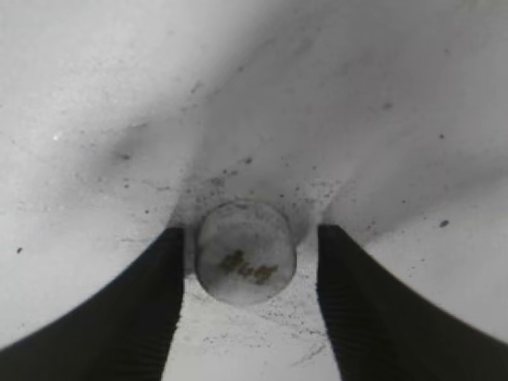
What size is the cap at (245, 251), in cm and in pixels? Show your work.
Real size ≈ 3.0 cm
Endpoints: (245, 201), (245, 305)
Size in the image = 305 − 201 = 104 px
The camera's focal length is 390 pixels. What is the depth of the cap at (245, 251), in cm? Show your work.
Distance = focal length × real size ÷ size in the image = 390 × 3.0 ÷ 104 = 11.2 cm
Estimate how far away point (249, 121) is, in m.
0.10
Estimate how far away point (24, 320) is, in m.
0.13
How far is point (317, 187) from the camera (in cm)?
10.9
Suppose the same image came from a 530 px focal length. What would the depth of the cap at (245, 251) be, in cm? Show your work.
Distance = focal length × real size ÷ size in the image = 530 × 3.0 ÷ 104 = 15.3 cm
